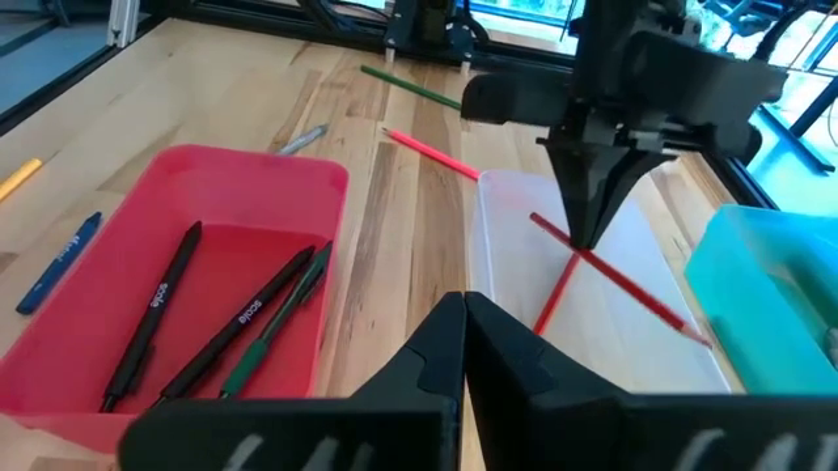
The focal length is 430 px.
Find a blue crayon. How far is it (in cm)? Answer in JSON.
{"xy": [36, 293], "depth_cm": 26.2}
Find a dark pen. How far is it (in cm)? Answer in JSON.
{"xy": [249, 364], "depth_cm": 24.8}
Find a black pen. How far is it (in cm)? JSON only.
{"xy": [128, 372], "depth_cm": 23.3}
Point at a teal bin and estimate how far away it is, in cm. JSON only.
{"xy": [746, 288], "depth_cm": 30.8}
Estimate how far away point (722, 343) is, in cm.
32.9
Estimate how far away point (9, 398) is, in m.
0.171
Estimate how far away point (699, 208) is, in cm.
45.9
